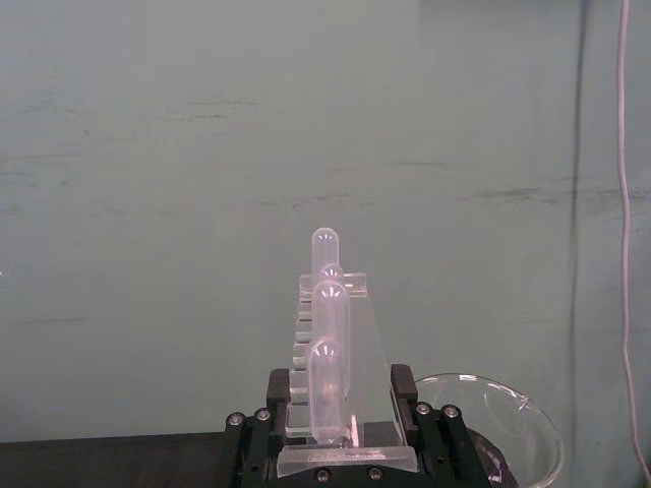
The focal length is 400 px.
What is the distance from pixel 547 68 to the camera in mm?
543

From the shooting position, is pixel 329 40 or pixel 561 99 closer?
pixel 329 40

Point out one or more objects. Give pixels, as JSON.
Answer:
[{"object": "glass dish", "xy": [498, 426]}]

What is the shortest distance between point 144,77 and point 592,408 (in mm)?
964

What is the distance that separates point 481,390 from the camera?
266mm

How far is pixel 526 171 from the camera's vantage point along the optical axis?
59.1 cm

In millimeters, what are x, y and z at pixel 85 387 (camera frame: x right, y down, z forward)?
(-414, 249, 691)

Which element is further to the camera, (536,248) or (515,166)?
(536,248)

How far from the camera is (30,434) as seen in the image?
0.719 metres

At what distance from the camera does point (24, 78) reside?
1.661 ft

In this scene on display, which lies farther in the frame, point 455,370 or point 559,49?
point 455,370

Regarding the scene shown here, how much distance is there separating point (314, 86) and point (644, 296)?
2.170ft

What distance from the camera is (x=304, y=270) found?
62.7cm

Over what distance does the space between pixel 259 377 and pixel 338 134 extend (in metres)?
0.438

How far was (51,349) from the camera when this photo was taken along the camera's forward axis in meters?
0.657

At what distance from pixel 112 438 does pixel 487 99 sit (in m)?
0.602

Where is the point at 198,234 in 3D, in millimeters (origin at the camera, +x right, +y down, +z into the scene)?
(-185, -16, 595)

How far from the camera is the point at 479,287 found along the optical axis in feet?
2.155
